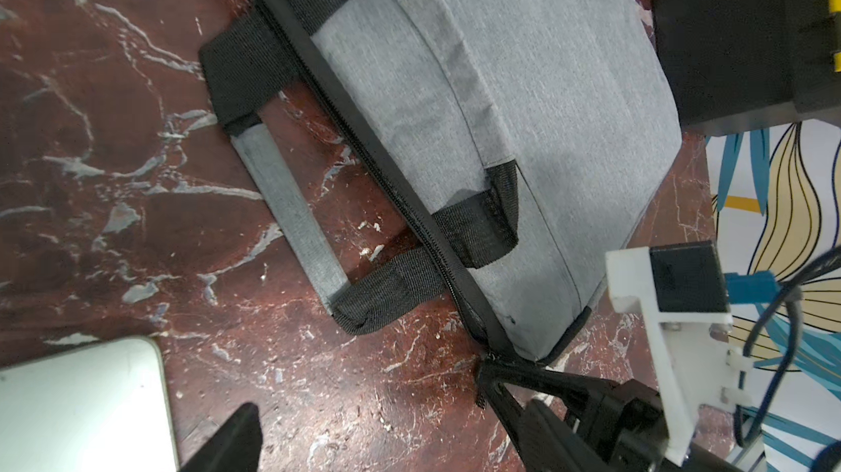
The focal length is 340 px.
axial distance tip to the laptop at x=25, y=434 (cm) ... 1.6
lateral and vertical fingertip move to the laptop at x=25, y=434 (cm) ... left by 13.4, down by 3.3
